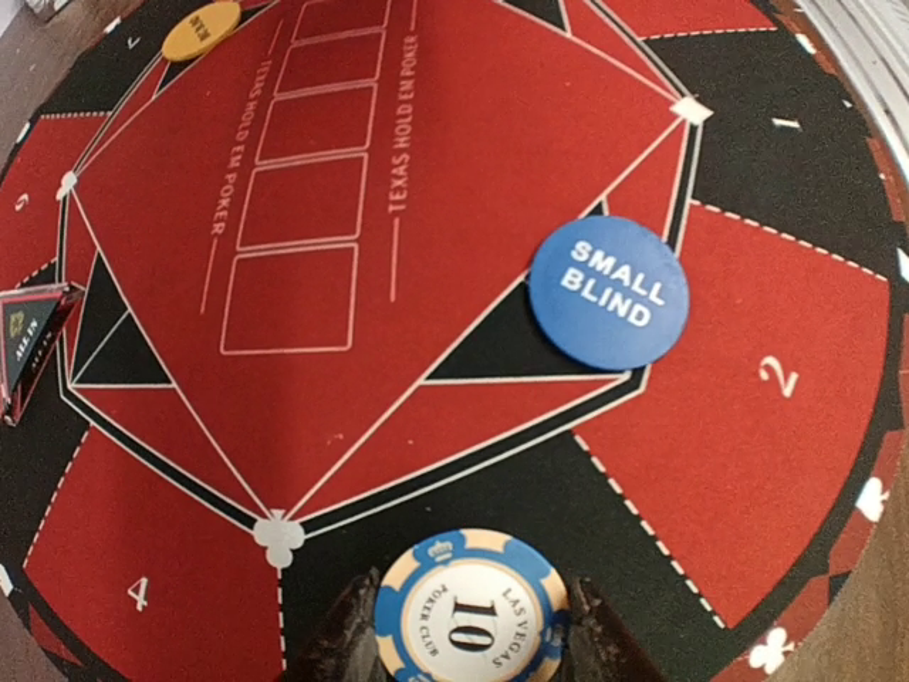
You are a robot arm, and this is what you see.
the blue disc at (607, 283) grasp width: 48 mm
more remote of the blue disc at (607, 283) and the chip at (472, 604): the blue disc
